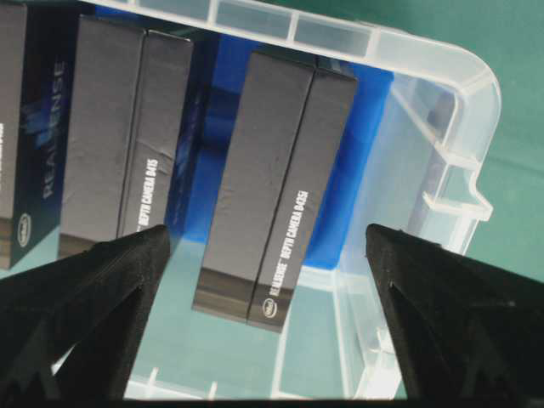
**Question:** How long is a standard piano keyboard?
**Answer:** A full 88-key piano keyboard is about 1.2 metres long.

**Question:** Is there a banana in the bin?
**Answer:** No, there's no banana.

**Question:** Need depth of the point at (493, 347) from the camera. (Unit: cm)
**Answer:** 8.7 cm or so.

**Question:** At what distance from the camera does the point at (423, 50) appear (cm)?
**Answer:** The depth is 20.4 cm.

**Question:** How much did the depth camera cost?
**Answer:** Can't tell from the photo.

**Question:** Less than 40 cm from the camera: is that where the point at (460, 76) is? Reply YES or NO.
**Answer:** YES

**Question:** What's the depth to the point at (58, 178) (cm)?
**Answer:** 35.1 cm or so.

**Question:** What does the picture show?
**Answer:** A gripper's two dark fingers are over a clear plastic bin holding black RealSense depth camera boxes, on a green surface.

